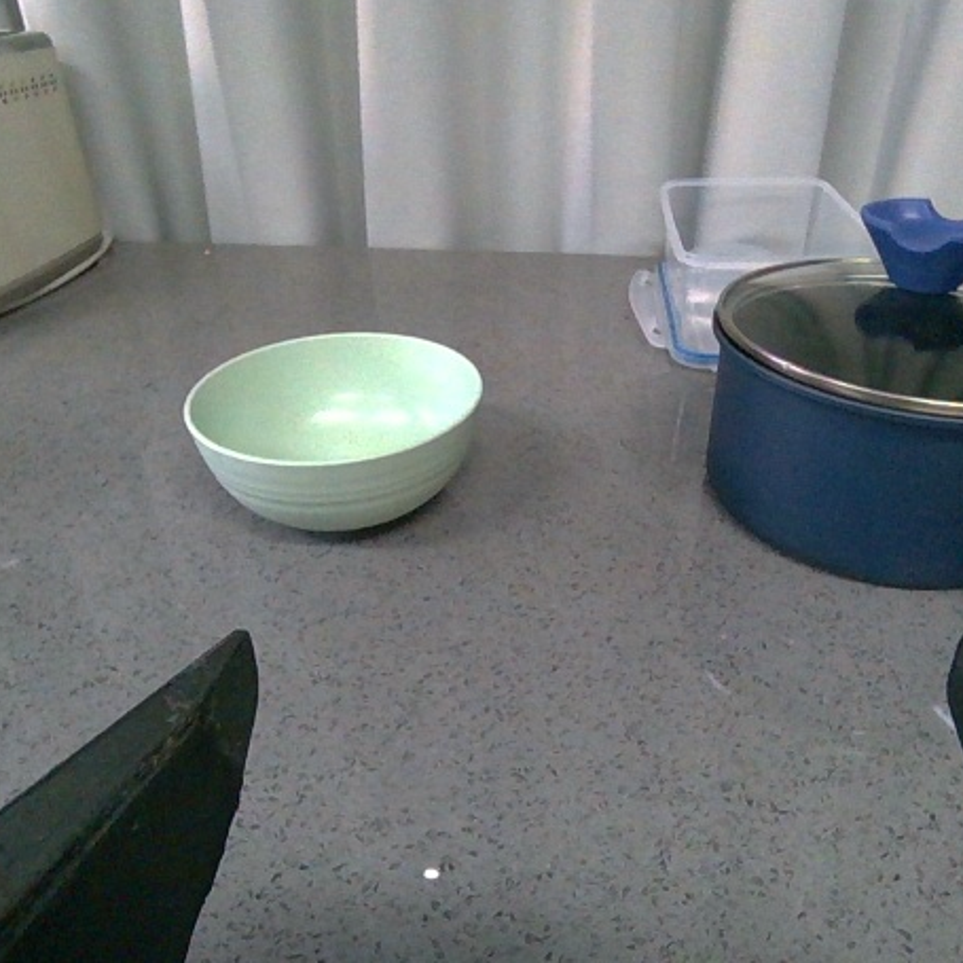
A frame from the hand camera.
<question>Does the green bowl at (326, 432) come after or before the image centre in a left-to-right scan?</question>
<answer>Before.</answer>
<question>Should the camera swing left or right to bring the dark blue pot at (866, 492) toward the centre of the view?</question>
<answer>Right.</answer>
